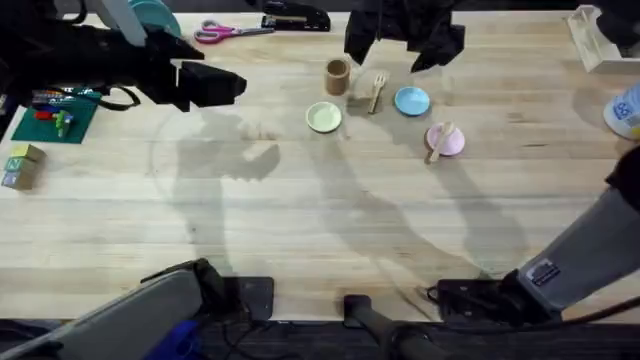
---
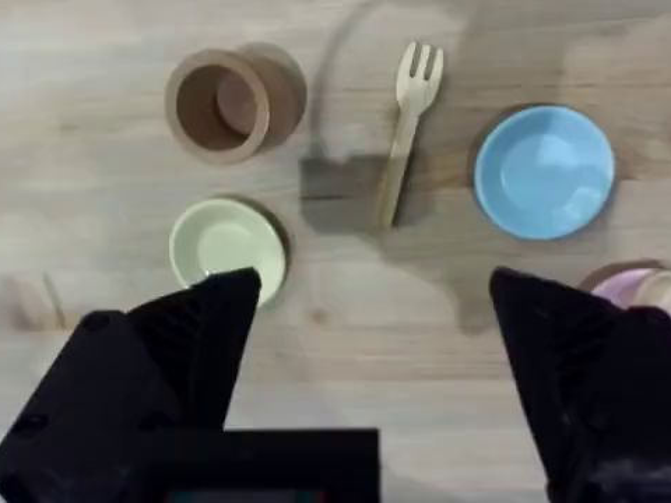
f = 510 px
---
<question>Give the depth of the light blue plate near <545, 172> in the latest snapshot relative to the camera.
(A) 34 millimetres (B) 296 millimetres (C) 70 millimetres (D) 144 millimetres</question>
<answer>(B) 296 millimetres</answer>
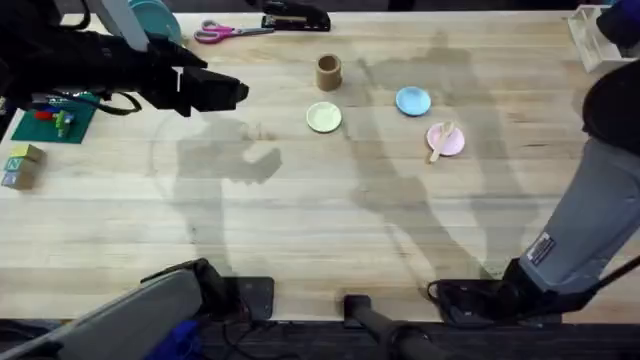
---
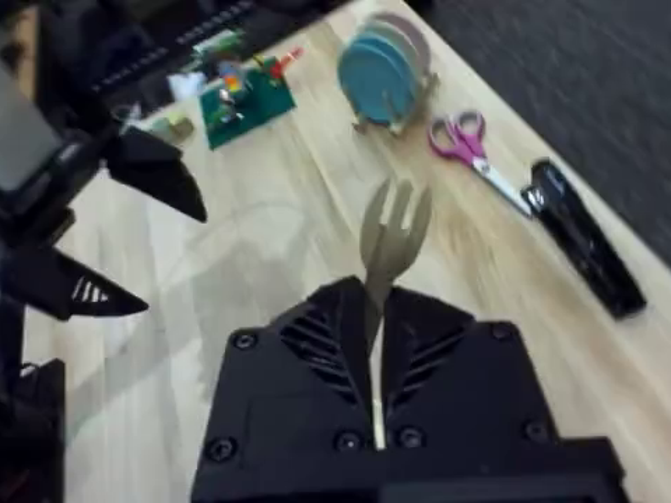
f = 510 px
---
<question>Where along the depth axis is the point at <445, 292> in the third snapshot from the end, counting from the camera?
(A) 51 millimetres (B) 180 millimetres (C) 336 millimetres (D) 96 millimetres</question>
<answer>(C) 336 millimetres</answer>
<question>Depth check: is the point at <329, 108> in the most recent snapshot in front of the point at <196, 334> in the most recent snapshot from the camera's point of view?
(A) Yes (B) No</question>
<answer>(B) No</answer>
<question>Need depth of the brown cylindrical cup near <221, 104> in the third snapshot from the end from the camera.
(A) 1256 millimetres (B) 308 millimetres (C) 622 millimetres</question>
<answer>(B) 308 millimetres</answer>
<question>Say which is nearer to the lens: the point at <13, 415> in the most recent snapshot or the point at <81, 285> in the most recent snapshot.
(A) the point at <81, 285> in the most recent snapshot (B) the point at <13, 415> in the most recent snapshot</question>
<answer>(A) the point at <81, 285> in the most recent snapshot</answer>
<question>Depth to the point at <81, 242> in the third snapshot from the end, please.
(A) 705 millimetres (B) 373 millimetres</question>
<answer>(B) 373 millimetres</answer>
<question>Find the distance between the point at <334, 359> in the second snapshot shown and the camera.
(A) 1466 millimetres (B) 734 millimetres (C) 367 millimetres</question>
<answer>(C) 367 millimetres</answer>
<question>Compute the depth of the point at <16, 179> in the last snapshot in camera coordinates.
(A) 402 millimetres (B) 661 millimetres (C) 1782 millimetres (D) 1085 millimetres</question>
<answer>(A) 402 millimetres</answer>
